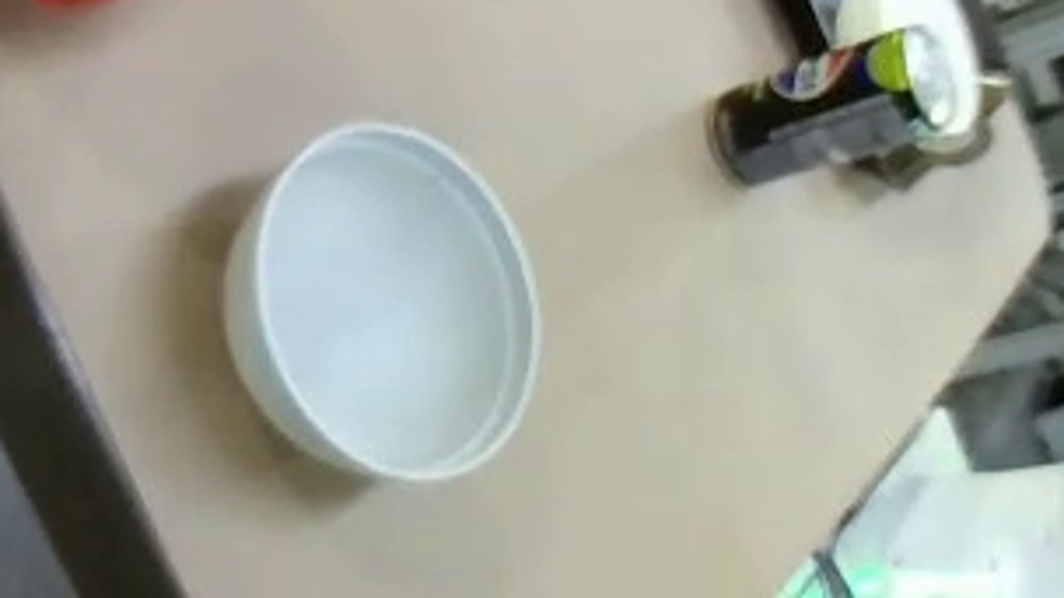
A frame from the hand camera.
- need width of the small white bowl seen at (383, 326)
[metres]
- about 0.114 meters
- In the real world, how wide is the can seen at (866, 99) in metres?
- about 0.055 meters
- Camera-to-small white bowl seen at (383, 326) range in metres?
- about 0.429 meters
